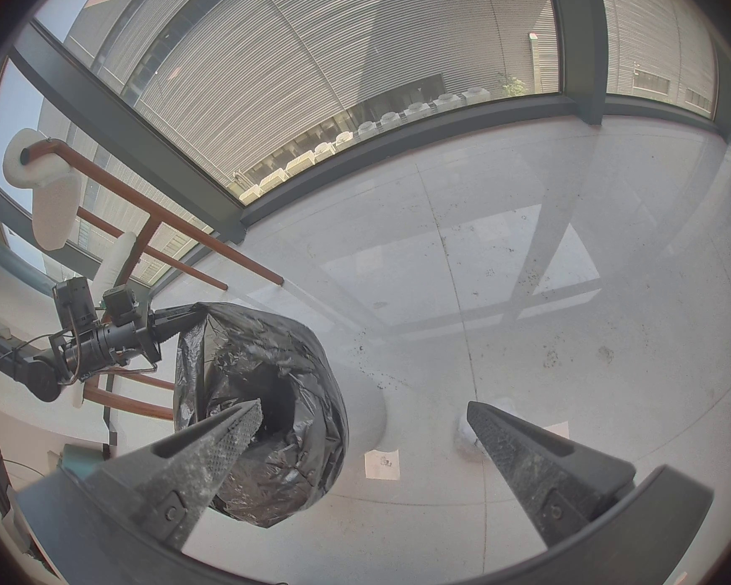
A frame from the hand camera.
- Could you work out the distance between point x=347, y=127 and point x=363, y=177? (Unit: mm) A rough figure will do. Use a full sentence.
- The Euclidean distance from point x=347, y=127 to point x=363, y=177 measures 194 millimeters.
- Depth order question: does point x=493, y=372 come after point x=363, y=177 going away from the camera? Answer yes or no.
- No
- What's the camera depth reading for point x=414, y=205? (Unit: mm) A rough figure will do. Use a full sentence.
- From the viewpoint of this photo, point x=414, y=205 is 538 millimeters away.
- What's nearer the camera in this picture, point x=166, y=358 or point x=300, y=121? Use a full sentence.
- Of point x=166, y=358 and point x=300, y=121, the one in front from the camera's view is point x=300, y=121.
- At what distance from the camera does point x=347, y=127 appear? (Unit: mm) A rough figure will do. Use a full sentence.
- The camera's distance to point x=347, y=127 comes out to 642 millimeters.
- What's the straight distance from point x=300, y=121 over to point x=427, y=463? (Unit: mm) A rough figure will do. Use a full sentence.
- A string stretched from point x=300, y=121 to point x=427, y=463 would measure 977 millimeters.
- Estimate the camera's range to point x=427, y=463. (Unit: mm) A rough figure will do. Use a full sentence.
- Relative to the camera, point x=427, y=463 sits at a depth of 300 millimeters.
